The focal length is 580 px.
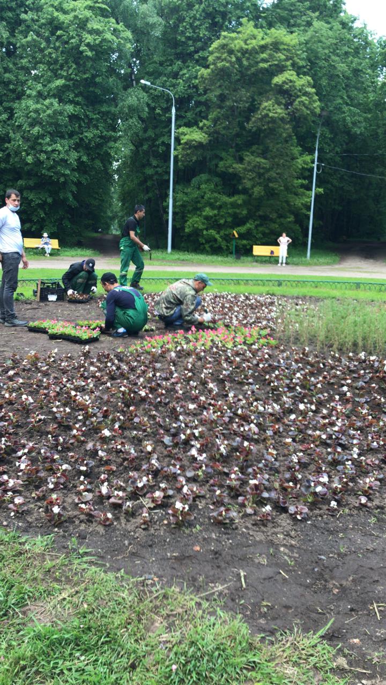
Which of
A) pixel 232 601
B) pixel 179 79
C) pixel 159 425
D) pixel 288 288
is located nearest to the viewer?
pixel 232 601

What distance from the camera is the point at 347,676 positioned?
108 inches

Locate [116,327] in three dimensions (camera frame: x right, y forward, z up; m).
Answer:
(-1.17, 8.79, 0.22)

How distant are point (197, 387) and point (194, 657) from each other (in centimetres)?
386

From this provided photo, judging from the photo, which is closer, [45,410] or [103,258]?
[45,410]

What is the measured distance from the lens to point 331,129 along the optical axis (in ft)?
147

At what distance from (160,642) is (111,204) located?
53521 mm

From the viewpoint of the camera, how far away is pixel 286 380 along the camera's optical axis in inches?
266

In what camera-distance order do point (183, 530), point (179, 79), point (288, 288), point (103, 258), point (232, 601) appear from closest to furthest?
1. point (232, 601)
2. point (183, 530)
3. point (288, 288)
4. point (103, 258)
5. point (179, 79)

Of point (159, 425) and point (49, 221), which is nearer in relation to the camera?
point (159, 425)

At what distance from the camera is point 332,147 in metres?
44.7

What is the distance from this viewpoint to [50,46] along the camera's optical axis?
34.4 m

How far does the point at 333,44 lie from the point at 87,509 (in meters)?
44.3

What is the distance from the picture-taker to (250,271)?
2506cm

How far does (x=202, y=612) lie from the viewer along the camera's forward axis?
307cm

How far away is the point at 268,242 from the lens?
37750mm

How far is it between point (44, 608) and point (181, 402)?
123 inches

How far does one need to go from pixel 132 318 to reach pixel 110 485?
435 centimetres

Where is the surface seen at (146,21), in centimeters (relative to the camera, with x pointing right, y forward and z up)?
(-302, 3728, 2074)

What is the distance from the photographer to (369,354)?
26.3ft

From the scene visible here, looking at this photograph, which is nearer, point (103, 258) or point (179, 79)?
point (103, 258)

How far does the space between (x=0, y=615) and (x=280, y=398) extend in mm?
4023

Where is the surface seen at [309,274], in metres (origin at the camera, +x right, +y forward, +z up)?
(4.79, 23.89, 2.82)
